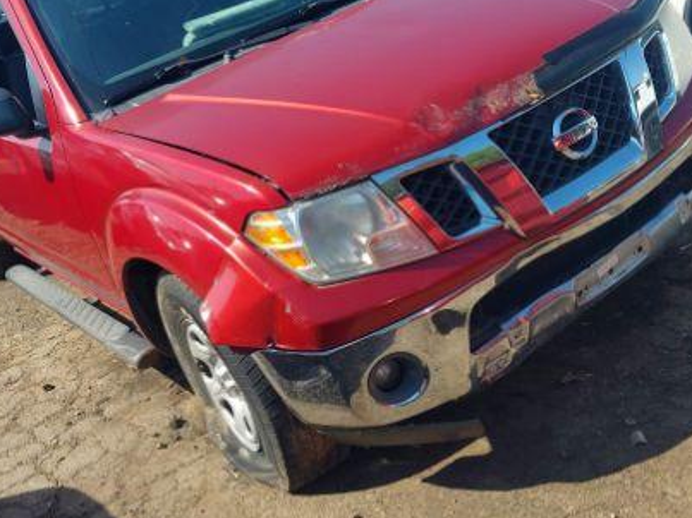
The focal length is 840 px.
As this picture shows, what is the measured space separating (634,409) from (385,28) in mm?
1510

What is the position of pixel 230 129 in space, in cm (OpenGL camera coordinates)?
(-34, 38, -244)

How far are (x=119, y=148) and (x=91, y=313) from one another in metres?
1.17

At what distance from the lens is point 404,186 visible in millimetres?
2209

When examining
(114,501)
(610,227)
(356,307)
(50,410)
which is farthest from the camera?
(50,410)

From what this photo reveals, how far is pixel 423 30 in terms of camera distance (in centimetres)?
273

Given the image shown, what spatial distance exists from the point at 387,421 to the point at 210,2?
1874 millimetres

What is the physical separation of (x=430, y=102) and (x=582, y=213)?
0.54 metres

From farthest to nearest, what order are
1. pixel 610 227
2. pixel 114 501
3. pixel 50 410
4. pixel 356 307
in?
pixel 50 410
pixel 114 501
pixel 610 227
pixel 356 307

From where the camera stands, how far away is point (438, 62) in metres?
2.48

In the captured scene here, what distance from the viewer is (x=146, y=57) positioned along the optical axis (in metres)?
3.06

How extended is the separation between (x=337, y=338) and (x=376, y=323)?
109 millimetres

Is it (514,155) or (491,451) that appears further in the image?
(491,451)

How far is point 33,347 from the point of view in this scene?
458 cm

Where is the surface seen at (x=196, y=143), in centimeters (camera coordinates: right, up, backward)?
(-44, 34, -244)

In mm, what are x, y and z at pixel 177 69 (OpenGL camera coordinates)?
(-609, 687, -2982)

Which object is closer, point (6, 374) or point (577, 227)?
point (577, 227)

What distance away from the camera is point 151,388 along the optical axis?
3.78m

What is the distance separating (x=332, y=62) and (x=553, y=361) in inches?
54.6

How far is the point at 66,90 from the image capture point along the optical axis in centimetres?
296

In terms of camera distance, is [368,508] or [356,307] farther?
[368,508]

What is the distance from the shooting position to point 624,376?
2.97 m

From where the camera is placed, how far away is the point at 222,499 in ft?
9.68
